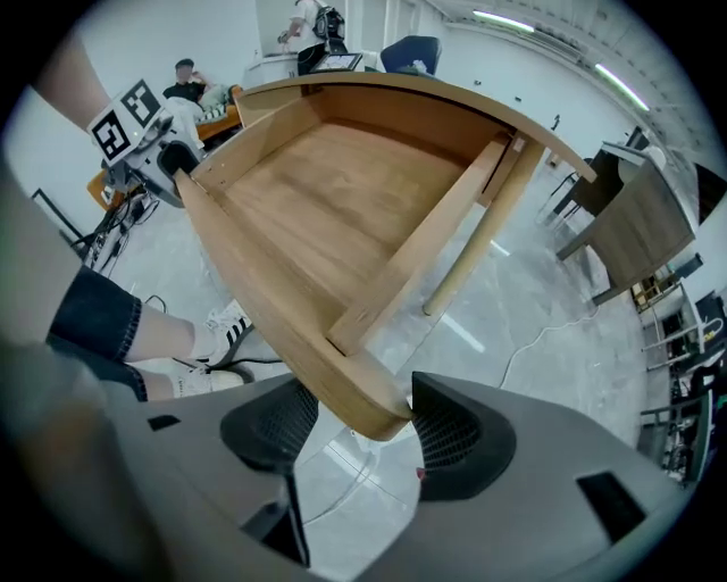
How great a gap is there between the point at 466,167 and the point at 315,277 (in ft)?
0.813

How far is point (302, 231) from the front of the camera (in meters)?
0.176

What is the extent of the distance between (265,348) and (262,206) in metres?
0.352

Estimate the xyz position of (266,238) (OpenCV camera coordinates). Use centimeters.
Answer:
(-10.9, -5.8, 17.5)

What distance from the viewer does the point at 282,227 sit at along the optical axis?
0.180m

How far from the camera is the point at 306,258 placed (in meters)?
0.163

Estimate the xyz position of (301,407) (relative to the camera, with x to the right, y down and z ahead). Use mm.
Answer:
(-35, 69, 85)

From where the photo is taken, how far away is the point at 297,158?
22.5cm

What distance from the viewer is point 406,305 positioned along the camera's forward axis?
0.474 meters

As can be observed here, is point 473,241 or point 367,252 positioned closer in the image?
point 367,252

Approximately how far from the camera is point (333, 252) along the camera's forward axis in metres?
0.165

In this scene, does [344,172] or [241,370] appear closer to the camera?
[344,172]

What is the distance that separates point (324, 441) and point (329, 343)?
402 mm

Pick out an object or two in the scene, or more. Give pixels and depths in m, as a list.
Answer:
- round table leg (471, 256): 0.266 m

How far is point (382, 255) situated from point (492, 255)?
26.11 inches

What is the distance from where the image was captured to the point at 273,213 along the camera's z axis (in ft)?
0.623

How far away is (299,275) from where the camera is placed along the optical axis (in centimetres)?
15.7

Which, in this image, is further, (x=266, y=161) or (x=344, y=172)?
(x=266, y=161)
